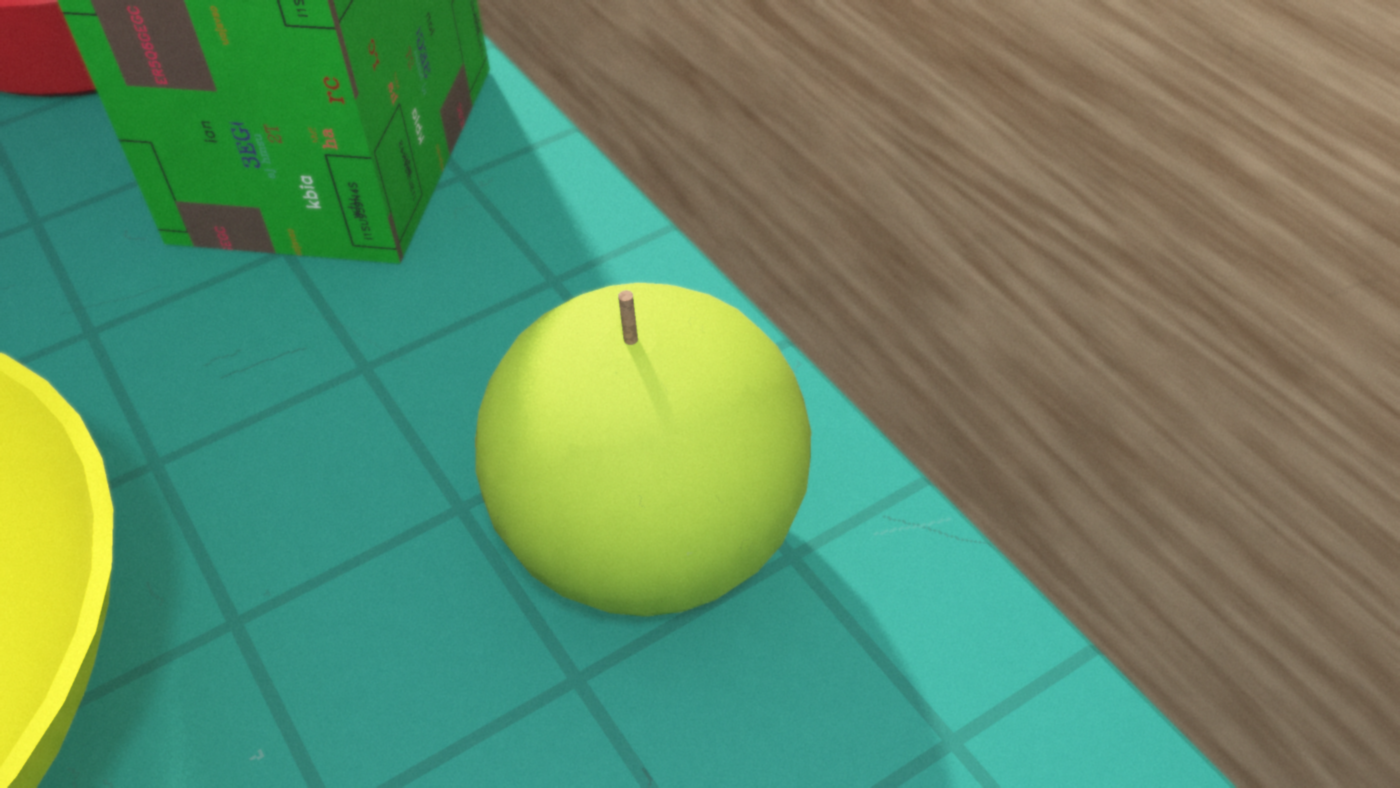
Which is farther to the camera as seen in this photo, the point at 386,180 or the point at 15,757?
the point at 386,180

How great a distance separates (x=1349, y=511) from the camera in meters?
0.535

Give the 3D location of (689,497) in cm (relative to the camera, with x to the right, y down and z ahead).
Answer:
(-0.2, 1.7, 22.6)

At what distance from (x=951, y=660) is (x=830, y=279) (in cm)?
58.0

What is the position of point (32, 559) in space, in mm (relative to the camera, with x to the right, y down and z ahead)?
(-123, 30, 258)

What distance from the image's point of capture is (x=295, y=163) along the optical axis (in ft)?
1.029

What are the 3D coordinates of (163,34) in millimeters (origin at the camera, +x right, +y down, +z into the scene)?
(-112, -75, 293)

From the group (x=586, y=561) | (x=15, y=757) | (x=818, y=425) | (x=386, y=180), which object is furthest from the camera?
(x=386, y=180)

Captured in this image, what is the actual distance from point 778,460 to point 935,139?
0.460 m

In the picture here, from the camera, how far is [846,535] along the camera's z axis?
273mm

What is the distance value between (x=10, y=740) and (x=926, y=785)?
15.8 cm

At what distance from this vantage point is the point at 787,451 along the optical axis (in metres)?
0.237

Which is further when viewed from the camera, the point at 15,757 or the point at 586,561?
the point at 586,561

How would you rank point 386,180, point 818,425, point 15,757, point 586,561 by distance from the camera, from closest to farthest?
point 15,757 < point 586,561 < point 818,425 < point 386,180

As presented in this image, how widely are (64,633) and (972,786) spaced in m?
0.159

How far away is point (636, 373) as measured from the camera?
0.229m

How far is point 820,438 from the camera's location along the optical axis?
290 millimetres

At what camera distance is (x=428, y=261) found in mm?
333

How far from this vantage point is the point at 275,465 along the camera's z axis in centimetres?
29.2

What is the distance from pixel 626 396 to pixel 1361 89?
1.075 feet

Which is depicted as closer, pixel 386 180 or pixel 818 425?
pixel 818 425

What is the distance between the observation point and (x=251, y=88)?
30.0cm

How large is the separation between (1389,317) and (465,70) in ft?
1.055
